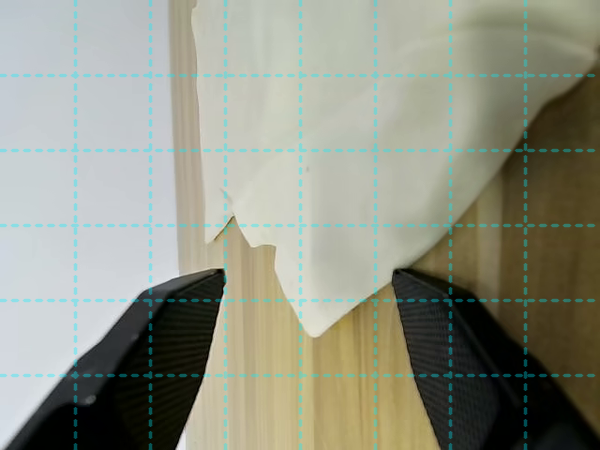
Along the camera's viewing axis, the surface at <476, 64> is 7.7cm out.
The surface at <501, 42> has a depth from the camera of 7.3cm.
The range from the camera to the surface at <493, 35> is 7.4cm.
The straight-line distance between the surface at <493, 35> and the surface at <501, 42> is 0.3cm.
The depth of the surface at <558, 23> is 6.5cm.
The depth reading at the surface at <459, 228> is 8.6cm.
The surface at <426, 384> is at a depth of 7.5cm.
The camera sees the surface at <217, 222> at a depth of 28.4cm.
